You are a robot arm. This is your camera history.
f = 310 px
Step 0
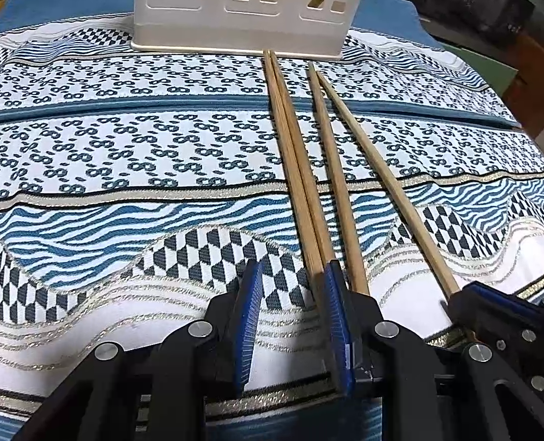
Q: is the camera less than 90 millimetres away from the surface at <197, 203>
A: Nope.
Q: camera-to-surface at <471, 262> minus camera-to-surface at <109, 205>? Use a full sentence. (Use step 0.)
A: The depth of the surface at <471, 262> exceeds that of the surface at <109, 205> by 25 millimetres.
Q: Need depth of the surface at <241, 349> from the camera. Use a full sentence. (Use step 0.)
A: Along the camera's viewing axis, the surface at <241, 349> is 77 millimetres out.
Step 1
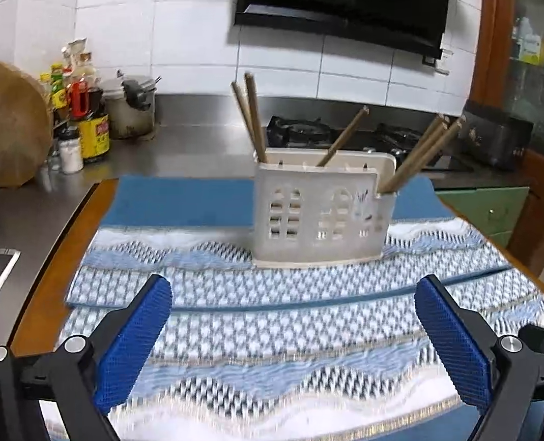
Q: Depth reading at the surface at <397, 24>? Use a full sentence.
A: The surface at <397, 24> appears at a camera distance of 998 millimetres.
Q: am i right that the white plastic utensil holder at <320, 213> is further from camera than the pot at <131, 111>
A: Nope.
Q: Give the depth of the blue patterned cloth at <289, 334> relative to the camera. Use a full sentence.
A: The estimated depth of the blue patterned cloth at <289, 334> from the camera is 325 millimetres.
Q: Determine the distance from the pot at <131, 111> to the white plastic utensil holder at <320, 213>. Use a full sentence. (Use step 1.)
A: The direct distance between the pot at <131, 111> and the white plastic utensil holder at <320, 213> works out to 760 millimetres.
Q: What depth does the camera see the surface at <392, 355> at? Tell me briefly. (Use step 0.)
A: The surface at <392, 355> sits 69 millimetres from the camera.
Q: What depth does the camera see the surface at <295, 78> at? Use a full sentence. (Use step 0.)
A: From the lens, the surface at <295, 78> is about 221 millimetres away.
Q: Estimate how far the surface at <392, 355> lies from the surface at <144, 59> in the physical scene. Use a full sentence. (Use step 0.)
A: Taking depth into account, the surface at <144, 59> and the surface at <392, 355> are 243 millimetres apart.
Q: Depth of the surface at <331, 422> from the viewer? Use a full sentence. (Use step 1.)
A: The camera is separated from the surface at <331, 422> by 235 millimetres.
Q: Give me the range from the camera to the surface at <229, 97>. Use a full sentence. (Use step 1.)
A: The distance from the camera to the surface at <229, 97> is 1101 millimetres.
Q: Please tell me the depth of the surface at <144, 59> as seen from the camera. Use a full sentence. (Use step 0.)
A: By my estimate, the surface at <144, 59> is 204 millimetres from the camera.
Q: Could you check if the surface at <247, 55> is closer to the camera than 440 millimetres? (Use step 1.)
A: Nope.
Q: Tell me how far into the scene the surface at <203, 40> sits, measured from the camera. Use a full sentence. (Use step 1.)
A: Along the camera's viewing axis, the surface at <203, 40> is 990 millimetres out.
